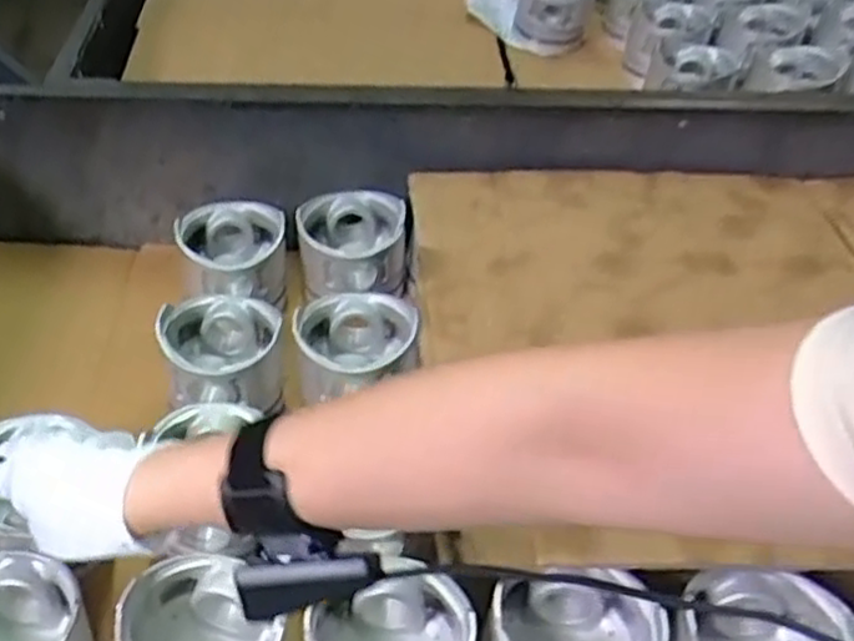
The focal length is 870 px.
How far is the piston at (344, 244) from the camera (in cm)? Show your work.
Opposite edges: (297, 242), (407, 242)
Real size: about 11.0 cm
Apparent size = 407 - 297 = 110 px
Distance from the camera = focal length * real size / apparent size = 870 * 11.0 / 110 = 87.0 cm
